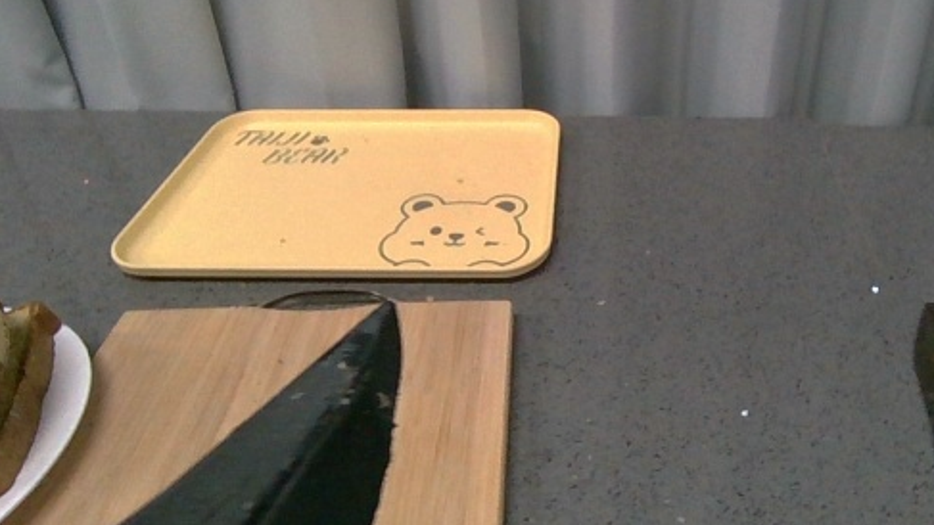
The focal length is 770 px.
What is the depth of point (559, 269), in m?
0.525
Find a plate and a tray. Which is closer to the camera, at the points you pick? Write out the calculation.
Plate: pixel (66, 401), depth ≈ 39.3 cm
Tray: pixel (313, 194), depth ≈ 60.9 cm
Depths: 39.3 < 60.9
Closer: plate
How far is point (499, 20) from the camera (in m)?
0.692
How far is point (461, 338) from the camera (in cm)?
44.3
